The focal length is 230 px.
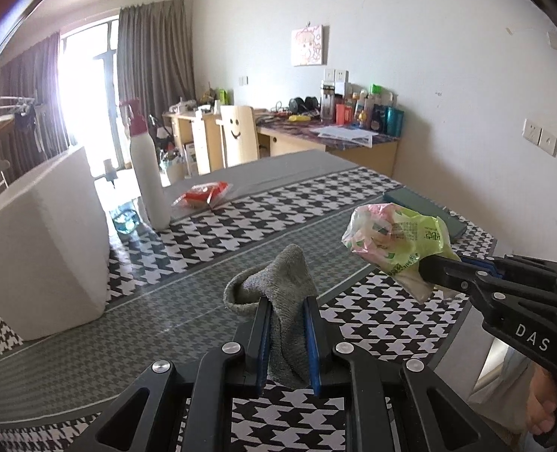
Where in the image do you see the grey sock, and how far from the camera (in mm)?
(274, 280), 118 mm

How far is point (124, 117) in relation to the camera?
260.9cm

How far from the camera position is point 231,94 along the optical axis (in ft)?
7.312

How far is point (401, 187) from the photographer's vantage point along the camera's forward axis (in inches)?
17.89

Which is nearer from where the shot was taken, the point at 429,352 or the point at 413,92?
the point at 429,352

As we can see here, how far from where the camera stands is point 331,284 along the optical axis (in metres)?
0.236

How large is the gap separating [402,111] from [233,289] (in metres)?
1.191

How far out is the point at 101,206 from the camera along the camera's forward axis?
0.910 feet

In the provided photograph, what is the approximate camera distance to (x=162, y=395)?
4.9cm

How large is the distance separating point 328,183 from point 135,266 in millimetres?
370

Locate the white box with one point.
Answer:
[49, 242]

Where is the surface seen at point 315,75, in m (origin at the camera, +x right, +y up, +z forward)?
(0.231, 1.006, 1.292)

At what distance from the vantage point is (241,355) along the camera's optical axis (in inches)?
2.87

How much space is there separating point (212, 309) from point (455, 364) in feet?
0.807

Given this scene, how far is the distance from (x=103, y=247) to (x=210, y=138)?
64.32 inches

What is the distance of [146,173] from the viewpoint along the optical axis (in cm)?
27.6

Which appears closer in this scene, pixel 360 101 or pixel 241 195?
pixel 241 195

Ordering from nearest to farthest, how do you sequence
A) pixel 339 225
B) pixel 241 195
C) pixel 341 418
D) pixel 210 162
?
pixel 341 418 → pixel 339 225 → pixel 241 195 → pixel 210 162

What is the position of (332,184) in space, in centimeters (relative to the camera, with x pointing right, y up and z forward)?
(10.6, 8.3, 44.9)
